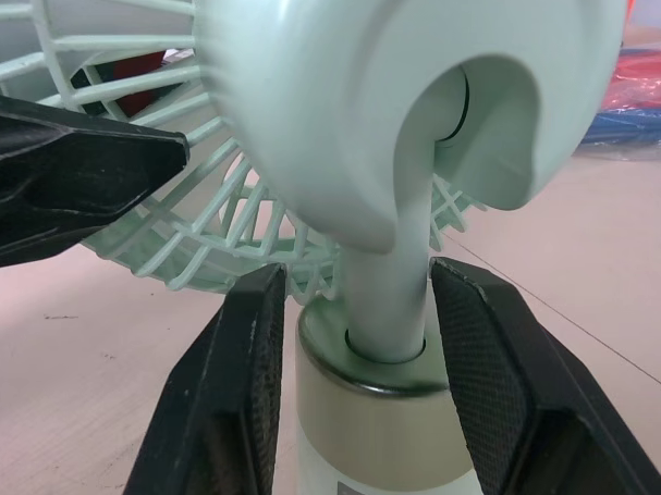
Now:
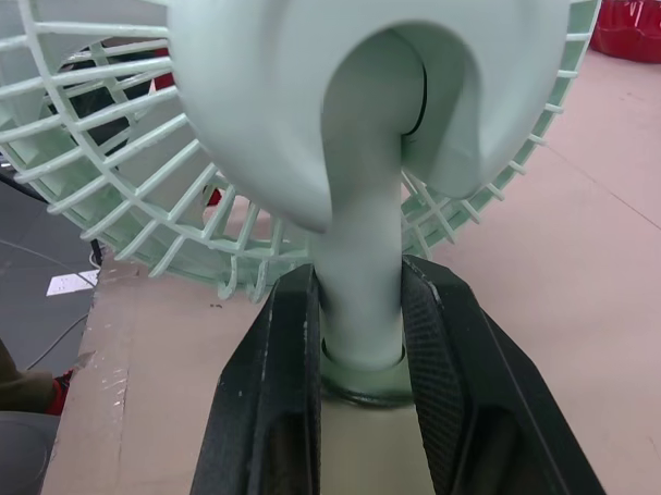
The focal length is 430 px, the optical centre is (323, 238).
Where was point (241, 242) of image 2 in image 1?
moved
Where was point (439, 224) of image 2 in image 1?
moved
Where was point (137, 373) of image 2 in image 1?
out of view
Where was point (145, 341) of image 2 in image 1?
out of view
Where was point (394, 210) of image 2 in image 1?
moved
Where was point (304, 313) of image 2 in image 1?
on the gripper
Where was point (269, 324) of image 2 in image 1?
on the gripper
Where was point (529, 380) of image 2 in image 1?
on the gripper
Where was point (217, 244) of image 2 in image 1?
moved
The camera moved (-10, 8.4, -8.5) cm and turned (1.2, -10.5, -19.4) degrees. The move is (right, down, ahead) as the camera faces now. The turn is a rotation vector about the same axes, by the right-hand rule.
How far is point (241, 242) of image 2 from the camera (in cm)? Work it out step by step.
Same point in image 1: it moved, so can't triangulate
Depth by eye ≈ 9.6 cm
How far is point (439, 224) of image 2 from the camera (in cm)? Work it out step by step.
Same point in image 1: it moved, so can't triangulate
Depth by eye ≈ 11.1 cm
